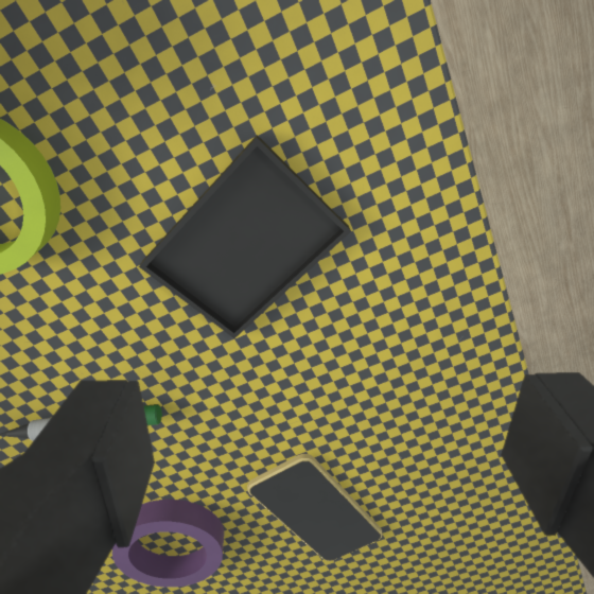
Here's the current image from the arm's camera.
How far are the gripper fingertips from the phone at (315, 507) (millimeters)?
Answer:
About 402 mm from the phone at (315, 507).
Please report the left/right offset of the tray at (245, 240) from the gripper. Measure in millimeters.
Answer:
Best guess: 36 mm to the left.
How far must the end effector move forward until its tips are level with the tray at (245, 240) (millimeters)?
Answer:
Close to 230 mm.
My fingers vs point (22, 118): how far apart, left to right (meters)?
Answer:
Around 0.167 m to the left.
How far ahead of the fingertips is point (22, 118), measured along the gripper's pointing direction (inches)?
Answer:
Approximately 9.0 in.
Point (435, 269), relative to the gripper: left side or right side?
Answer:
Going by the photo, right.
